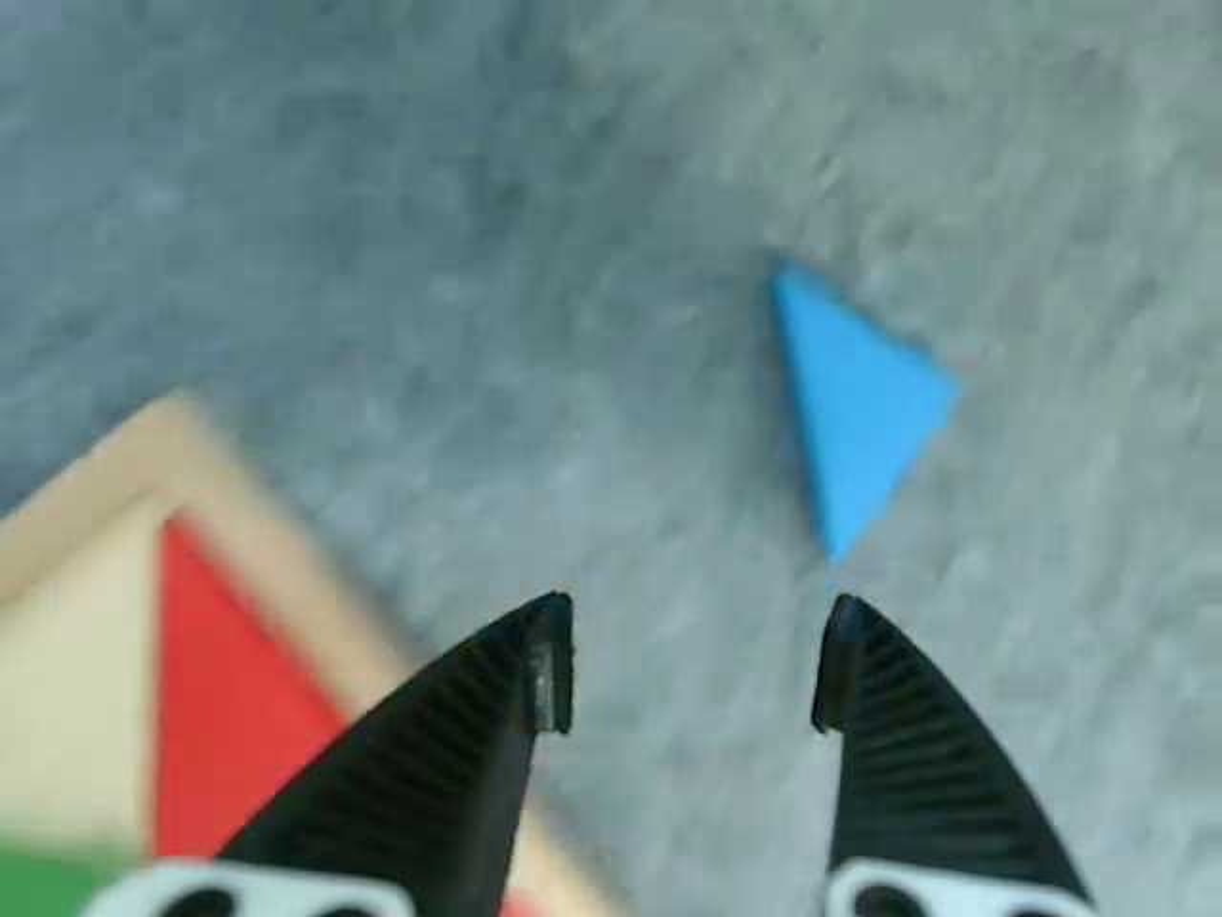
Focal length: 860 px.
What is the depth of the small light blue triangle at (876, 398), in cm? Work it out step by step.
Physical span ≈ 2.6 cm
Edges: (794, 415), (955, 383)
Span in the image = √((955 − 794)² + (415 − 383)²) = 164 px
Distance = focal length × physical span / span in the image = 860 × 2.6 / 164 = 13.6 cm
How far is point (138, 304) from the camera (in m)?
0.138
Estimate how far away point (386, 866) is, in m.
0.079
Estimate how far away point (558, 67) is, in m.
0.135
